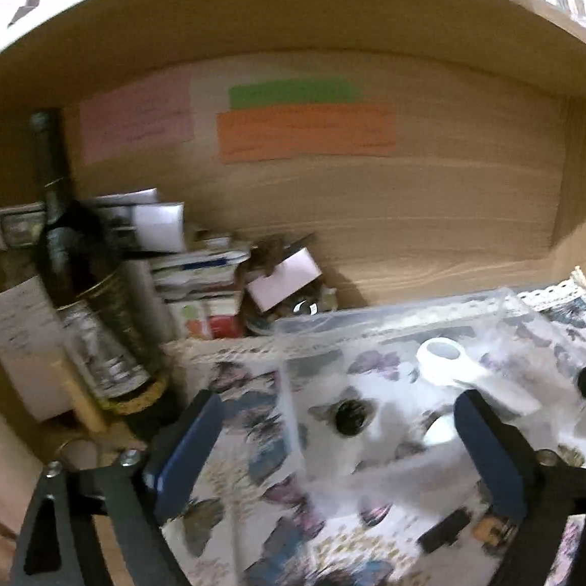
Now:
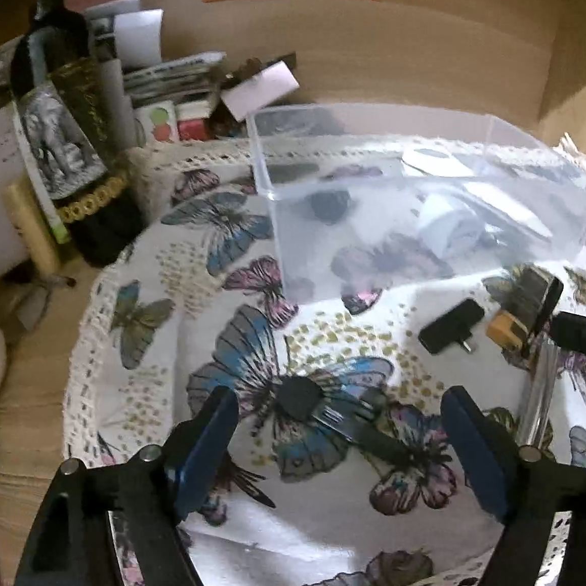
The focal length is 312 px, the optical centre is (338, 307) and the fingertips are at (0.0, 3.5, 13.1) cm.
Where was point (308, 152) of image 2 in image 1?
[331, 341]
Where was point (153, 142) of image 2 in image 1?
[187, 337]
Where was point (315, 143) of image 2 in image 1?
[336, 333]
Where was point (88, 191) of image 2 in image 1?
[135, 394]
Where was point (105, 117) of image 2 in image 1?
[137, 315]
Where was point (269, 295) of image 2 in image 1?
[302, 508]
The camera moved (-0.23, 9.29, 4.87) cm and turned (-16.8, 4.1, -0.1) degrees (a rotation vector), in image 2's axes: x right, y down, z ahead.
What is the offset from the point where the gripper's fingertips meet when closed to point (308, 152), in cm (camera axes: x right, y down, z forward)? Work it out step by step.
Same point in image 1: (331, 341)
Lens distortion: too large to triangulate
Depth by eye ≈ 28.2 cm
Right of the camera ≈ -3.0 cm
Down from the camera ≈ -15.6 cm
Offset = (right, down, depth) - fingertips = (-3.0, -15.6, 28.2) - (0.0, 3.5, 13.1) = (-3.0, -19.1, 15.1) cm
Would the fingertips close on that exact spot? no
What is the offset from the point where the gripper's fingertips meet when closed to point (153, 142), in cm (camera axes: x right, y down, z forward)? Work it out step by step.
Same point in image 1: (187, 337)
Lens distortion: too large to triangulate
Depth by eye ≈ 20.9 cm
Right of the camera ≈ -16.3 cm
Down from the camera ≈ -14.5 cm
Offset = (right, down, depth) - fingertips = (-16.3, -14.5, 20.9) - (0.0, 3.5, 13.1) = (-16.3, -18.0, 7.8) cm
Would the fingertips close on that exact spot? no
